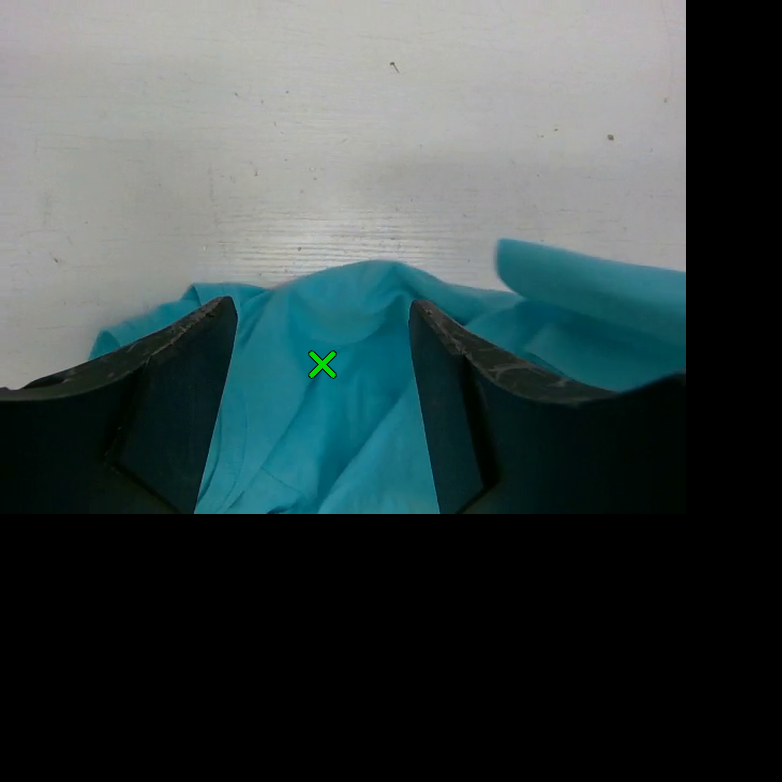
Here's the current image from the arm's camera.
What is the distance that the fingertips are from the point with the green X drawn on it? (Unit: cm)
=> 16.5
